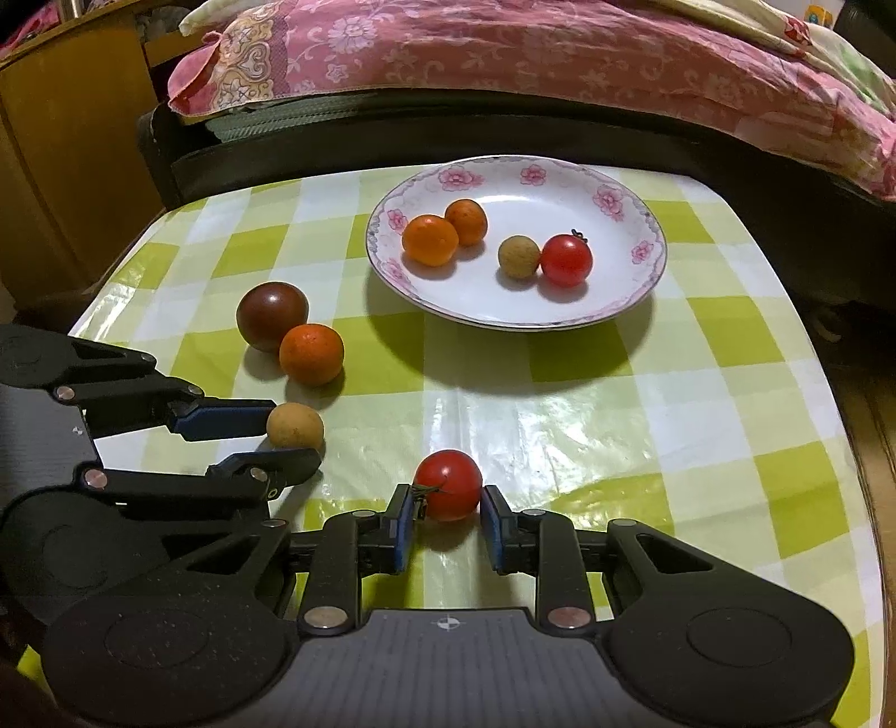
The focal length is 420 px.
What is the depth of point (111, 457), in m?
0.187
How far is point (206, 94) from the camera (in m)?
0.269
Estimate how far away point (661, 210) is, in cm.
27.6
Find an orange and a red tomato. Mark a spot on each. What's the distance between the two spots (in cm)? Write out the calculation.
Orange: pixel (312, 352), depth ~ 19.2 cm
Red tomato: pixel (449, 471), depth ~ 13.8 cm
Difference in the image plane ~ 8.1 cm
Depth difference = 19.2 - 13.8 = 5.4 cm
Total distance = sqrt(difference in the image plane**2 + depth difference**2) = sqrt(8.1**2 + 5.4**2) = 9.7 cm
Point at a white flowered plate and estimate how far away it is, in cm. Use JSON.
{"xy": [539, 198], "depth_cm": 27.6}
